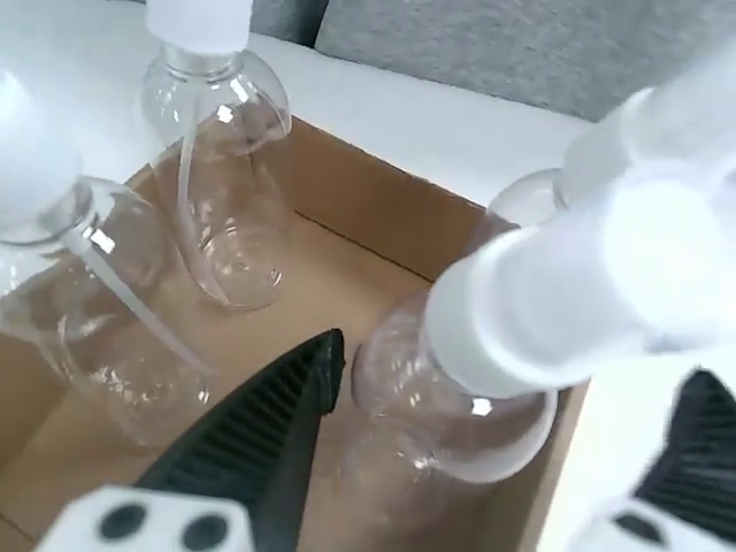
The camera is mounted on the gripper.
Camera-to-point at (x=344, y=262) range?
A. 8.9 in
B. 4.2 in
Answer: A
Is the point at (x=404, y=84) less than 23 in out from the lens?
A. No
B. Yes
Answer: B
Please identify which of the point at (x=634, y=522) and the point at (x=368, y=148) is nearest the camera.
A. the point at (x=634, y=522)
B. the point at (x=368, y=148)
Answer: A
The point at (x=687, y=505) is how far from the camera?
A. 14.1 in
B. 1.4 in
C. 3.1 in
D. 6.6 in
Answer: C
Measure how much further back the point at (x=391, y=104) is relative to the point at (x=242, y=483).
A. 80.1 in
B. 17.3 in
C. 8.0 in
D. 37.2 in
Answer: C
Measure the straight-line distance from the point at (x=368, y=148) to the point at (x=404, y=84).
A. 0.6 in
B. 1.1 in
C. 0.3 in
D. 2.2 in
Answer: D
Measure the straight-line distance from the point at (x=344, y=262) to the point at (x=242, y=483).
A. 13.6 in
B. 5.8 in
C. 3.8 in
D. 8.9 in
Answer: B
